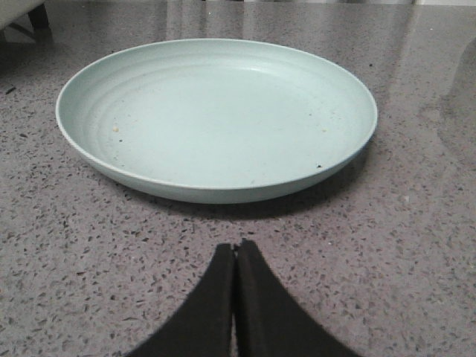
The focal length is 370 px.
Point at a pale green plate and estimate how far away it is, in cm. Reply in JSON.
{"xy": [205, 120], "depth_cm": 25.8}
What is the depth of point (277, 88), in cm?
30.0
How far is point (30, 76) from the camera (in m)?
0.306
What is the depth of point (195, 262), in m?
0.165
